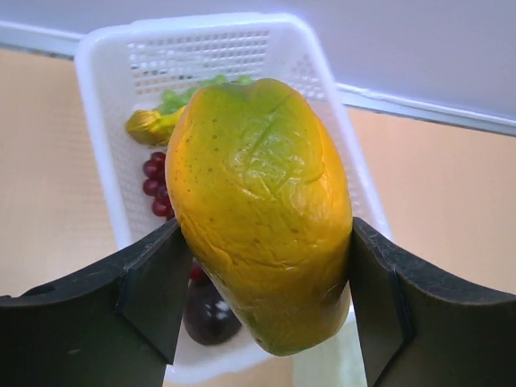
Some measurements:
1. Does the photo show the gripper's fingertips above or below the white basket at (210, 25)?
In the photo, the gripper's fingertips are below the white basket at (210, 25).
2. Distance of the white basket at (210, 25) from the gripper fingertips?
31.4 cm in a straight line.
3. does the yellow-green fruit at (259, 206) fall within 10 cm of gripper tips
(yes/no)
Yes.
